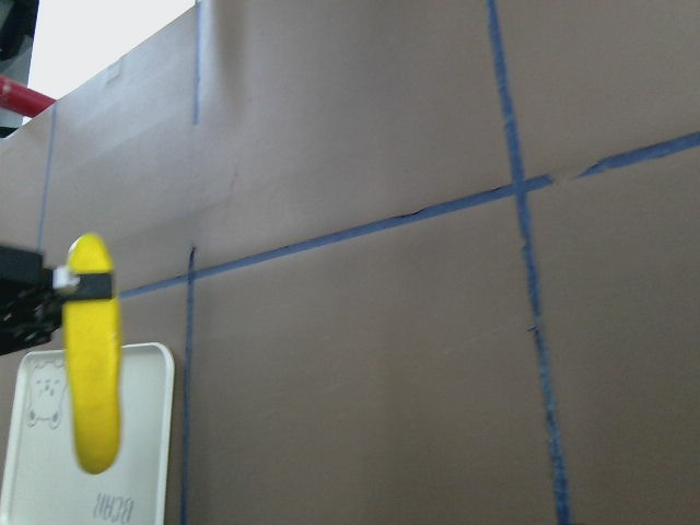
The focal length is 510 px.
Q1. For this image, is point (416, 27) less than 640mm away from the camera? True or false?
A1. True

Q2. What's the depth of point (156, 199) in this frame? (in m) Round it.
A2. Approx. 0.69m

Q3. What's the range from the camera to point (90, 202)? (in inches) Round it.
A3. Approx. 31in

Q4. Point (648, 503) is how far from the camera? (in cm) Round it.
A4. Approx. 32cm

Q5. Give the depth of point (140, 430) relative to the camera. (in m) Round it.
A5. Approx. 0.61m

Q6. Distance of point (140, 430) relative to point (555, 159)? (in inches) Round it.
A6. Approx. 22in

